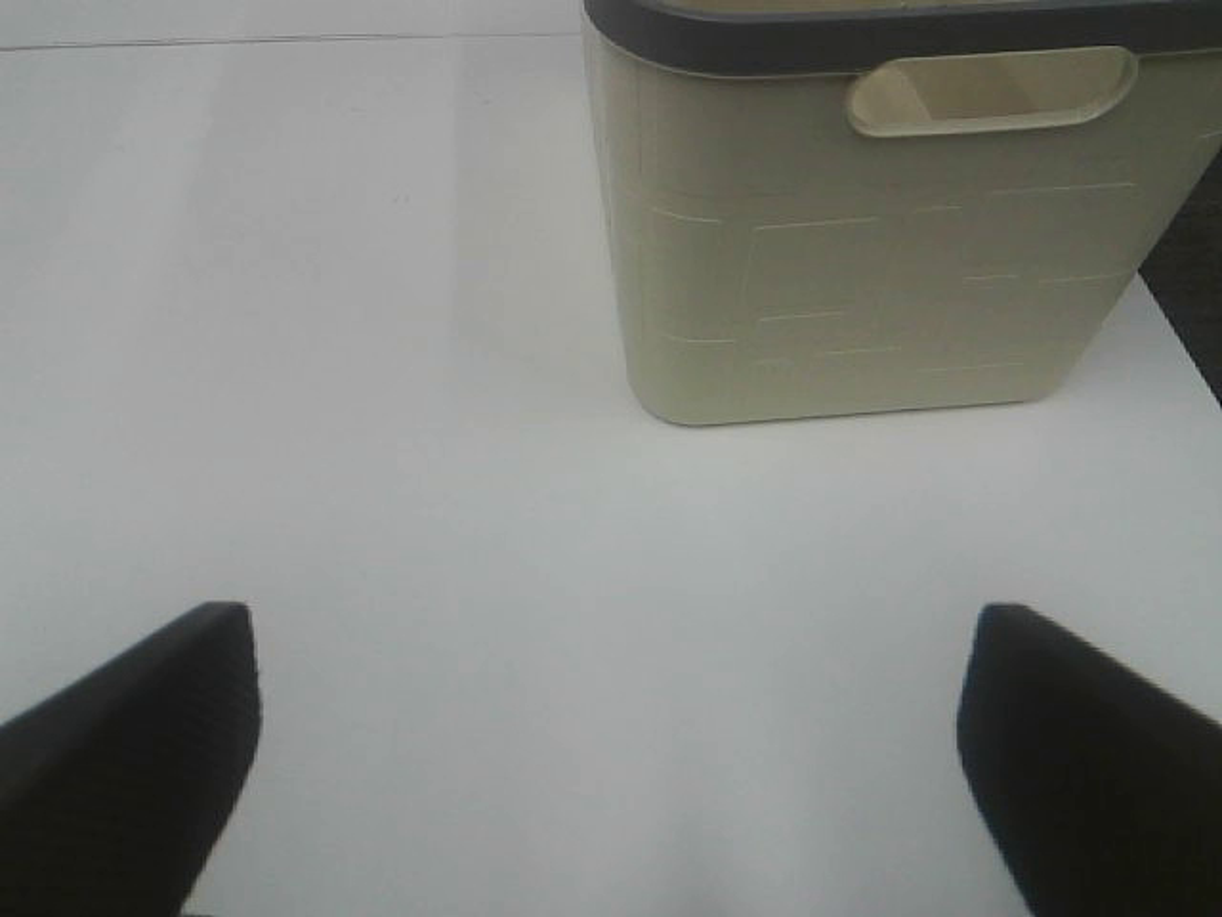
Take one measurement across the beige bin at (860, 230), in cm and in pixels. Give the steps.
True size ≈ 21.4 cm
Edges: (606, 213), (1175, 213)
Apparent size = 1175 - 606 = 569 px
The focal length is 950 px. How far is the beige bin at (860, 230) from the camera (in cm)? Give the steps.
Depth = focal length · true size / apparent size = 950 · 21.4 / 569 = 35.7 cm
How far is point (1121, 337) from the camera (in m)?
0.500
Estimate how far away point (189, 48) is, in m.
0.652
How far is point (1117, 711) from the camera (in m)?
0.091
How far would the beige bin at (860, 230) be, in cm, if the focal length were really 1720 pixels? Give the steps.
Depth = focal length · true size / apparent size = 1720 · 21.4 / 569 = 64.7 cm
